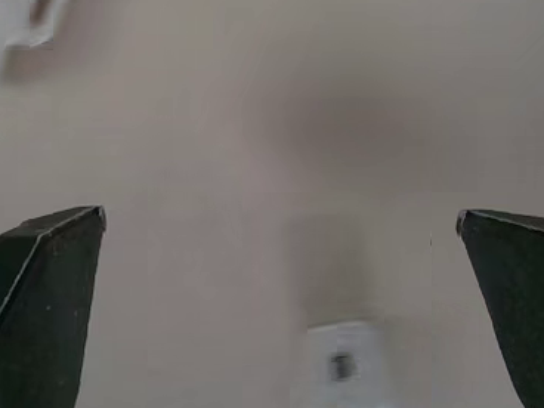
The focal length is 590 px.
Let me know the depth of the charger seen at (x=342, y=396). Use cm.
17.5
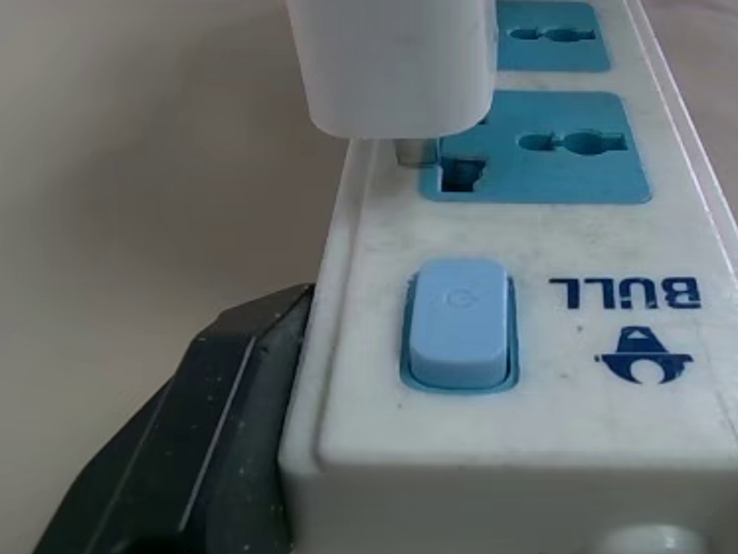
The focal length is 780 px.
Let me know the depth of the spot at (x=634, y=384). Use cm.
8.2
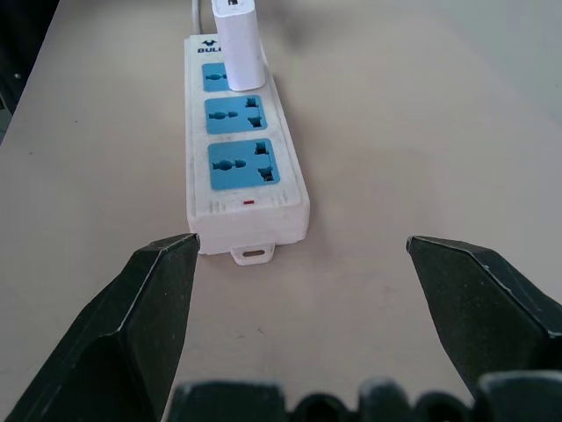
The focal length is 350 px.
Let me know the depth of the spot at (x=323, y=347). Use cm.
15.7
